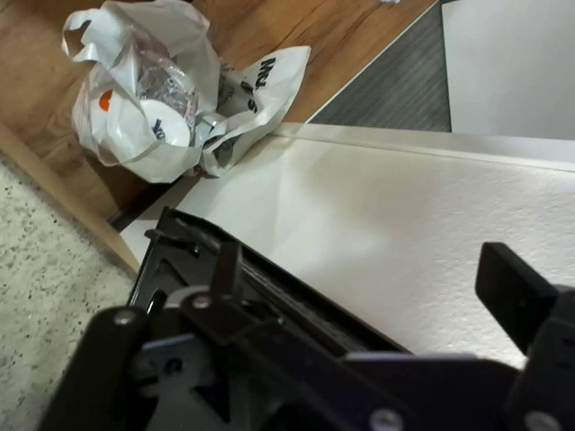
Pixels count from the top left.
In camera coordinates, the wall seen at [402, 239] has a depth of 0.514 m.
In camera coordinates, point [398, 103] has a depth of 1.587 m.
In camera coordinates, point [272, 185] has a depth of 0.804 m.
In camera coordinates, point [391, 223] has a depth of 0.544 m.
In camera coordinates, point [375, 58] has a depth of 1.487 m.
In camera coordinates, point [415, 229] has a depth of 0.513 m.
